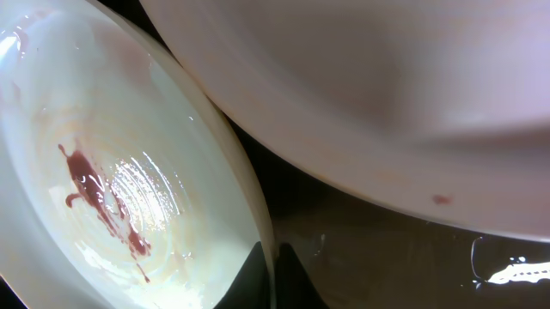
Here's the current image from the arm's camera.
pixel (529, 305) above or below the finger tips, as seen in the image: below
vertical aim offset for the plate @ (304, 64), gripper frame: 6.0 cm up
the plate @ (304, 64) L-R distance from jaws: 1.0 cm right
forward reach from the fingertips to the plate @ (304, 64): 1.7 cm
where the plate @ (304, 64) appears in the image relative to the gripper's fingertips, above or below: above
